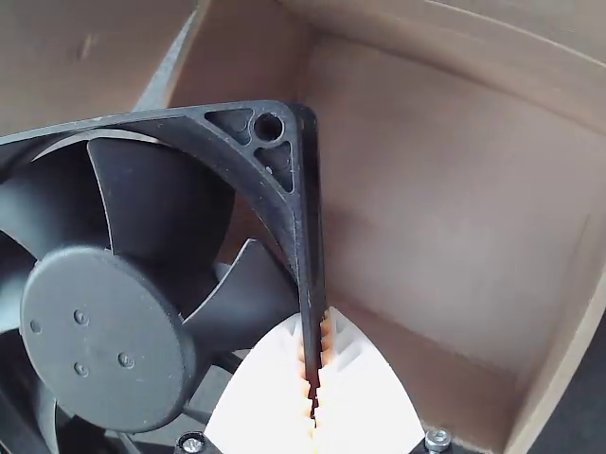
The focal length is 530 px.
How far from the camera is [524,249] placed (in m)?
0.221

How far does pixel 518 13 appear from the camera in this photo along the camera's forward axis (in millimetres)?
136

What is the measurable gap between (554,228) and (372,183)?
92 millimetres

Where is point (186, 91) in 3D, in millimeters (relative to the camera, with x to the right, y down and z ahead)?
(-52, -62, 207)

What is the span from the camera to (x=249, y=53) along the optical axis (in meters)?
0.228

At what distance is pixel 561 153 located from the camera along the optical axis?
0.695 feet

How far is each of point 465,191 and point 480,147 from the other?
0.88 inches

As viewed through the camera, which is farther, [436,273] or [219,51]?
[436,273]

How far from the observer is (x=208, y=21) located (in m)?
0.194

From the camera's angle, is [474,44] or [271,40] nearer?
[474,44]

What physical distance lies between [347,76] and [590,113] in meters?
0.127

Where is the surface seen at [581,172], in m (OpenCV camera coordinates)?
(0.125, -0.030, 0.208)

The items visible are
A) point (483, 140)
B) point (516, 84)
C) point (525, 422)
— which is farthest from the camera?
point (483, 140)

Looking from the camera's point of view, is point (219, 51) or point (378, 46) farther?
point (378, 46)

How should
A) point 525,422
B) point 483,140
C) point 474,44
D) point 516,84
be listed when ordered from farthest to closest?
point 483,140
point 516,84
point 474,44
point 525,422

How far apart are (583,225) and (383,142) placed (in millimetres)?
106

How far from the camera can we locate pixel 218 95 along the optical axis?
0.225 m

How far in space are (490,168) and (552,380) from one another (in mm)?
122

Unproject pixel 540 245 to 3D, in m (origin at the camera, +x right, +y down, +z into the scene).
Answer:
(0.105, 0.003, 0.217)

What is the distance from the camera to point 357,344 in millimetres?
129

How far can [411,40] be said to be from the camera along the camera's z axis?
8.17 inches

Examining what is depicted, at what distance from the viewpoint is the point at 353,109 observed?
0.838ft
